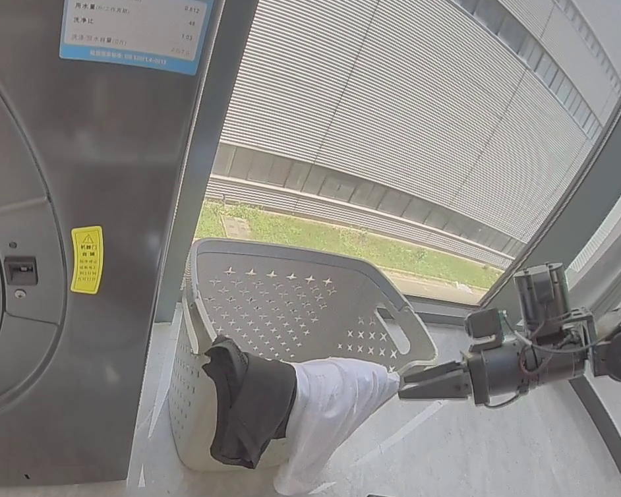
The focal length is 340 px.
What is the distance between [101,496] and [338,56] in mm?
938

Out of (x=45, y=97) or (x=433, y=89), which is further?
(x=433, y=89)

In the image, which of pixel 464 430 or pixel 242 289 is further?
pixel 464 430

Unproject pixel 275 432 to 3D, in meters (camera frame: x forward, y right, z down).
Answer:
(0.379, -0.033, 0.219)

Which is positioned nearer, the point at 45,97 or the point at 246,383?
the point at 45,97

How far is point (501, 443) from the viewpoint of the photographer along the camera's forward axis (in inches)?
38.34

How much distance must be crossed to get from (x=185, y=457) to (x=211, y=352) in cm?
31.5

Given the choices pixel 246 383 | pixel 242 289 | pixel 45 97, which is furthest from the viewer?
pixel 242 289

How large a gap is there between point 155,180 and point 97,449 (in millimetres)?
378

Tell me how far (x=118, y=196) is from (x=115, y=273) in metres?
0.06

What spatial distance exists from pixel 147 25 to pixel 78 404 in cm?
33.6

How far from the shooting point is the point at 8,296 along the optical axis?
17.9 centimetres

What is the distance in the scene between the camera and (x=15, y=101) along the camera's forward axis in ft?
0.42

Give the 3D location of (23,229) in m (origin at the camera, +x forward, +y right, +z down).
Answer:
(0.163, -0.168, -0.021)

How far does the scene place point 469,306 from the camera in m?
1.53

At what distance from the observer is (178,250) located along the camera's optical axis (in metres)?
0.70

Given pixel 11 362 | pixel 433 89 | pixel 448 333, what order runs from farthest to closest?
pixel 448 333 > pixel 433 89 > pixel 11 362

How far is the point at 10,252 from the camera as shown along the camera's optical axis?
0.545 feet

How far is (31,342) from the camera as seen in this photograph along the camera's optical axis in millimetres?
207

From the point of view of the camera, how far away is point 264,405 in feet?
1.17

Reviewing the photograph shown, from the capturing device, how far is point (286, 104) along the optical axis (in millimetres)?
721

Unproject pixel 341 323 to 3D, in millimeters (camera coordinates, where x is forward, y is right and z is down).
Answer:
(708, 65, 148)

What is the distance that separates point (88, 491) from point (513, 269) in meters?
1.63
